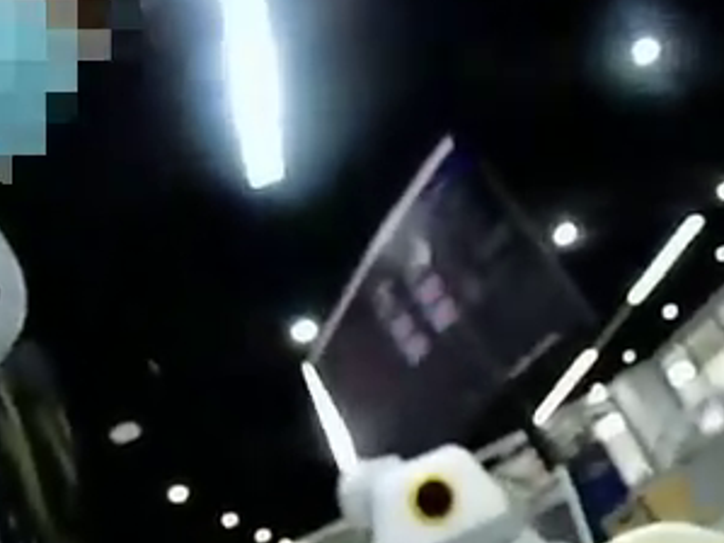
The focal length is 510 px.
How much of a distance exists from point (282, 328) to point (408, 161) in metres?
1.383

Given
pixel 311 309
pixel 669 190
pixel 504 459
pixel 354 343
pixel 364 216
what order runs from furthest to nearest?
pixel 504 459, pixel 669 190, pixel 311 309, pixel 364 216, pixel 354 343

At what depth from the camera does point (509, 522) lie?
0.797 feet

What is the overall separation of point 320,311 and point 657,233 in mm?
3063

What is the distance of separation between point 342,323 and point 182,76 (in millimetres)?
1529

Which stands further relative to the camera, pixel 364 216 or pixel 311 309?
pixel 311 309

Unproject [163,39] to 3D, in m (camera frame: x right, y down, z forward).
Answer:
(-0.834, -0.929, 1.779)

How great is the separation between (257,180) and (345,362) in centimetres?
115.1

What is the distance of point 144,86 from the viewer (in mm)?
1893

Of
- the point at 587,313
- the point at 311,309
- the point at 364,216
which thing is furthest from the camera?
the point at 311,309

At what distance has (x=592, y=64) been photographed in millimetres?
2562

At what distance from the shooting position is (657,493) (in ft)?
14.193

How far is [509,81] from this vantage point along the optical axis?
99.84 inches

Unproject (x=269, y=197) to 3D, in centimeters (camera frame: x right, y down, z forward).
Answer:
(-48.4, -38.9, 261.9)

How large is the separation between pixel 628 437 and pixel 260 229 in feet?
15.156

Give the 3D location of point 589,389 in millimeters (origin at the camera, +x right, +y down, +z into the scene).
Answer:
(2696, 1366, 5566)

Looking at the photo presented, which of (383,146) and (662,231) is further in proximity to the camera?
(662,231)

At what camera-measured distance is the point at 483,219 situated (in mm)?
681

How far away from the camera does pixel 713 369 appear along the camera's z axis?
15.125ft

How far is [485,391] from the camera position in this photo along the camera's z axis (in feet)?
2.244

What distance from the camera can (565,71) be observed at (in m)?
2.572

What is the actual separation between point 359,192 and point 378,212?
0.682 feet

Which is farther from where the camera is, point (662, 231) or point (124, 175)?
point (662, 231)
